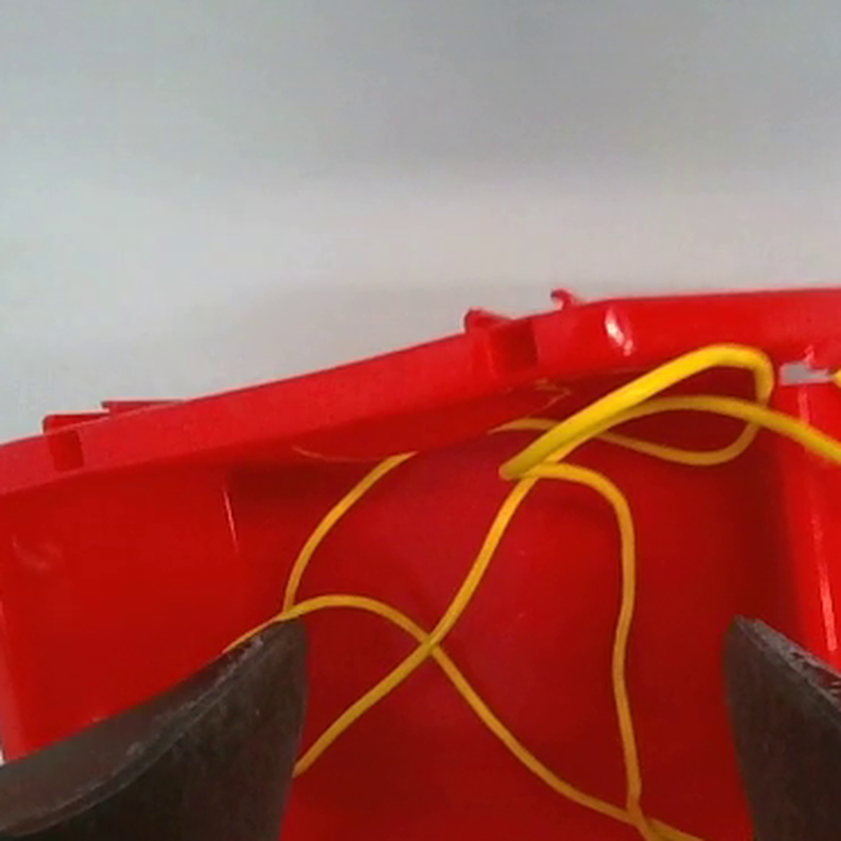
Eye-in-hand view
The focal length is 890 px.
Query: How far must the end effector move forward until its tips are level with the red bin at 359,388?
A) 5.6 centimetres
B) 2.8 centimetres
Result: B) 2.8 centimetres
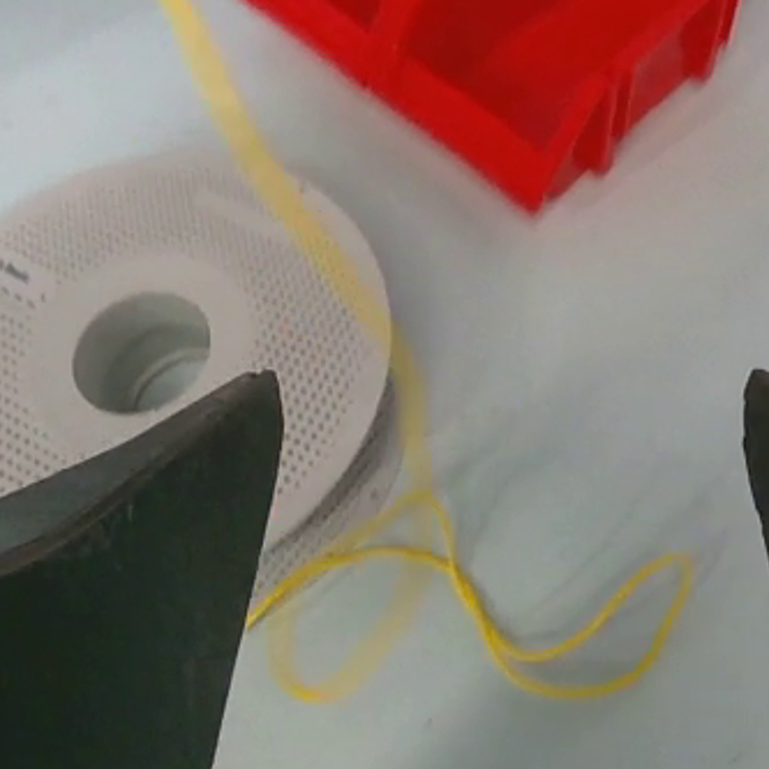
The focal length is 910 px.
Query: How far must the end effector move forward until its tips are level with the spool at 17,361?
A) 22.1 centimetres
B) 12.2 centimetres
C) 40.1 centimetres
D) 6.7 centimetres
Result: B) 12.2 centimetres
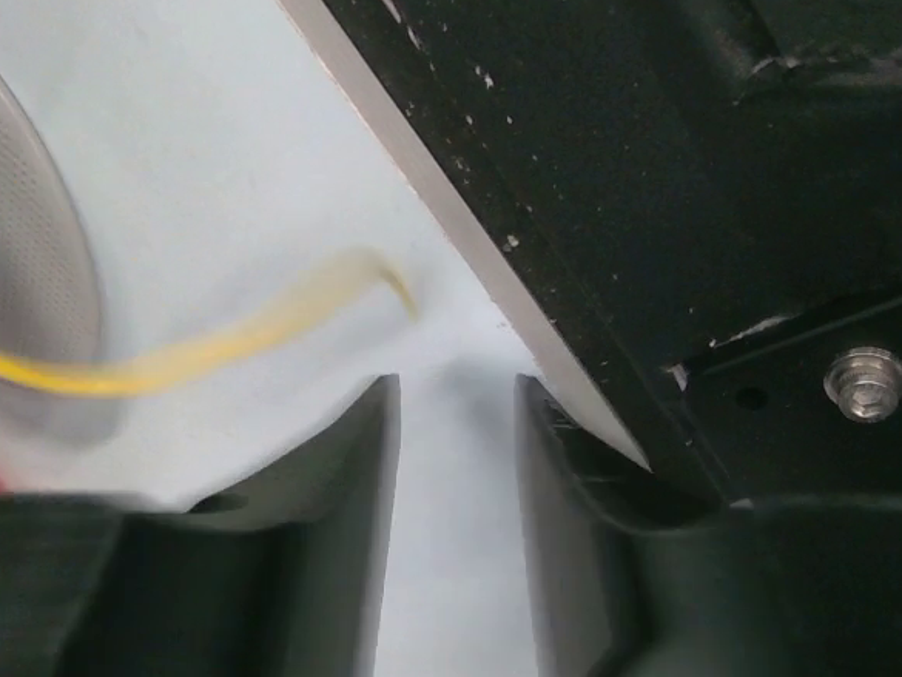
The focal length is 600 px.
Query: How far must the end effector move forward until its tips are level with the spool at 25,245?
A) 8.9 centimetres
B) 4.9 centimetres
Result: A) 8.9 centimetres
